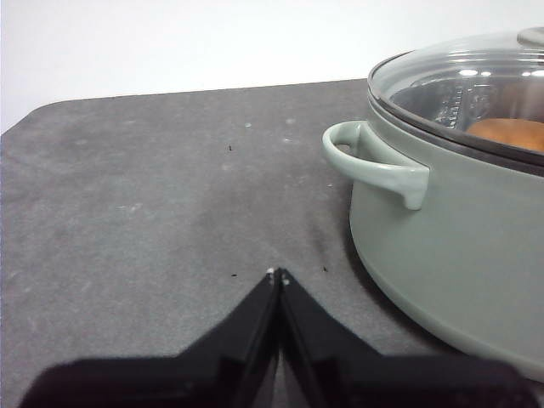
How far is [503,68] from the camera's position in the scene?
317 mm

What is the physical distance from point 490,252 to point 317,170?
27.5 centimetres

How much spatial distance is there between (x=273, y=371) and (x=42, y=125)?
2.132 feet

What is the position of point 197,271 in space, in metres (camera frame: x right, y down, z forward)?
(-0.066, 0.054, 0.314)

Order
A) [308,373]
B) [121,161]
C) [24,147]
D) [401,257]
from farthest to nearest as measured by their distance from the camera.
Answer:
[24,147]
[121,161]
[401,257]
[308,373]

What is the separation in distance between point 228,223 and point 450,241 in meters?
0.218

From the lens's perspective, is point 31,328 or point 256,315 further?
point 31,328

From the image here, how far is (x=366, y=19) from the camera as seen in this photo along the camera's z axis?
707 millimetres

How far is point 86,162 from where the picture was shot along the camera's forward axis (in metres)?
0.494

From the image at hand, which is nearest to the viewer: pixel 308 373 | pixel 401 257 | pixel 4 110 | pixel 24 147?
pixel 308 373

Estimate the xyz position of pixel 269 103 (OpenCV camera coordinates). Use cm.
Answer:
(-1.4, -17.1, 64.9)

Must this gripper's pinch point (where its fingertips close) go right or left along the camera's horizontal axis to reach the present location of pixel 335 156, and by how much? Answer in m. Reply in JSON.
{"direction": "right", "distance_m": 0.031}

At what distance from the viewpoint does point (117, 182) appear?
446mm

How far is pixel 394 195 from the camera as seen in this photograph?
0.709ft

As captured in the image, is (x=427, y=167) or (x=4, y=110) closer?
(x=427, y=167)

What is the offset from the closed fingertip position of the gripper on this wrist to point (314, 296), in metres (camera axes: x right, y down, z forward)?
(0.027, 0.041, 0.153)

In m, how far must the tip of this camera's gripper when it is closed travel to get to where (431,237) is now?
0.108

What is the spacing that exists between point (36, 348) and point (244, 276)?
0.148 m

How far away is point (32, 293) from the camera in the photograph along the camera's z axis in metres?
0.302

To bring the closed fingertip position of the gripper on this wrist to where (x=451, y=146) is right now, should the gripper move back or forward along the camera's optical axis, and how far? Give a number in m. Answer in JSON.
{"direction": "forward", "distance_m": 0.046}

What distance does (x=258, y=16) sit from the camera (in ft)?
2.253

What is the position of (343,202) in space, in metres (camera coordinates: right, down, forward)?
(0.066, -0.002, 0.386)

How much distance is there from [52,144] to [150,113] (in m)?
0.154

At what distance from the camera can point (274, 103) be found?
647 mm

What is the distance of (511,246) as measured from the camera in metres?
0.174

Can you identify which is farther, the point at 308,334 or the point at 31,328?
the point at 31,328
